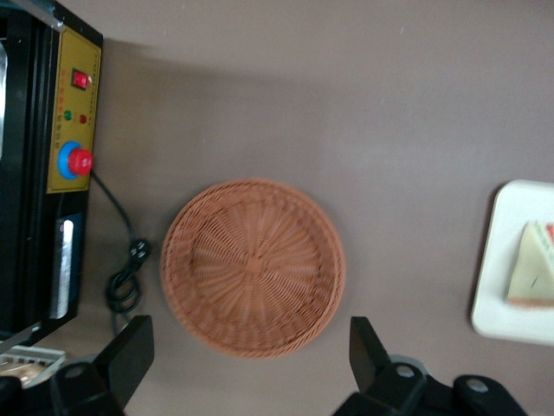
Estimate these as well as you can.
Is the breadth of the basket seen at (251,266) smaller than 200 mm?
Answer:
No.
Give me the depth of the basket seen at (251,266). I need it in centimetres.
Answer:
Around 56.6 cm.
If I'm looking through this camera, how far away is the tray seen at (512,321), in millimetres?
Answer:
Depth: 574 mm.
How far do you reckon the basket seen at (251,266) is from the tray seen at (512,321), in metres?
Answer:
It's about 0.458 m.
